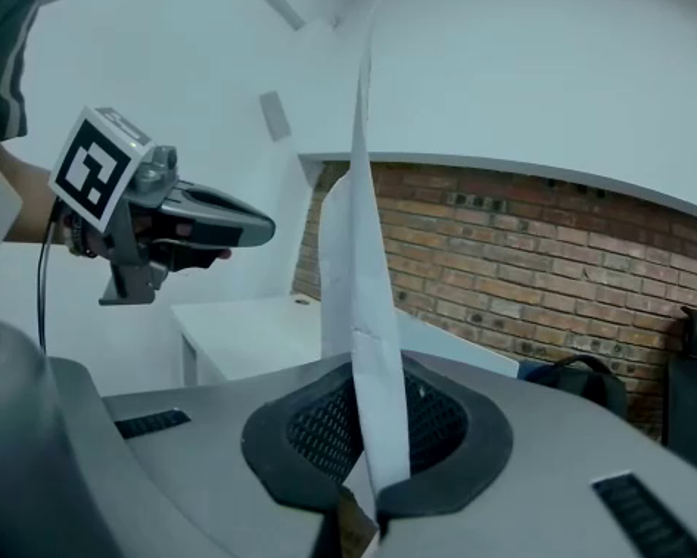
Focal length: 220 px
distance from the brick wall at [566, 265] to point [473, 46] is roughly 88 centimetres
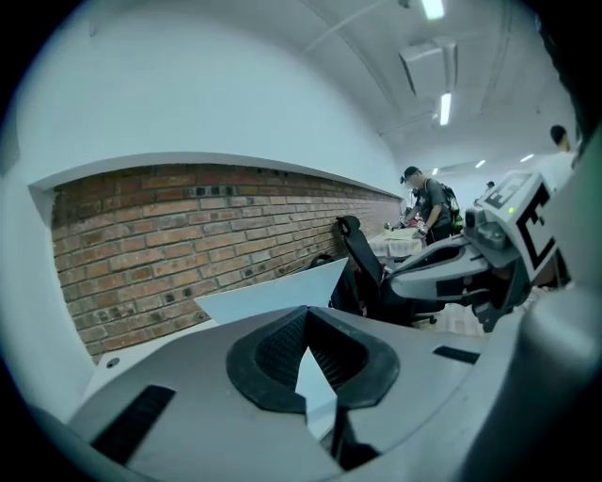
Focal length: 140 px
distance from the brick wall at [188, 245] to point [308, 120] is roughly 104 centimetres
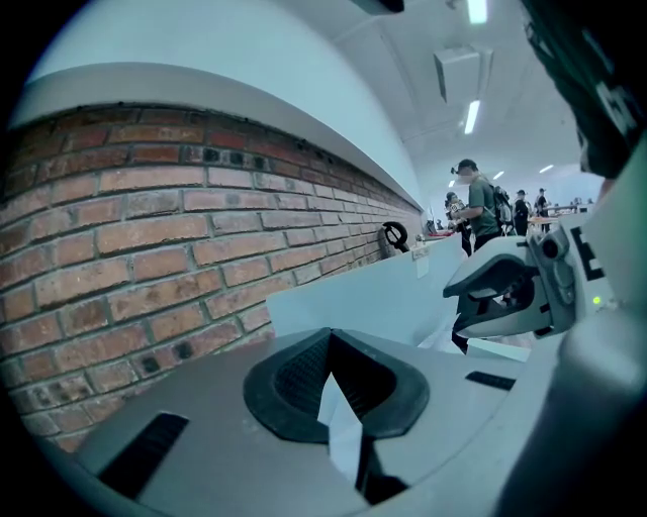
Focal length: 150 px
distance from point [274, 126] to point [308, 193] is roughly 24 centimetres
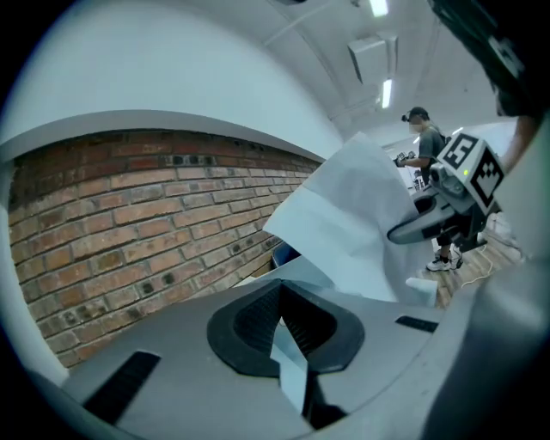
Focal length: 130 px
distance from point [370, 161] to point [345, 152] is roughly 4 centimetres
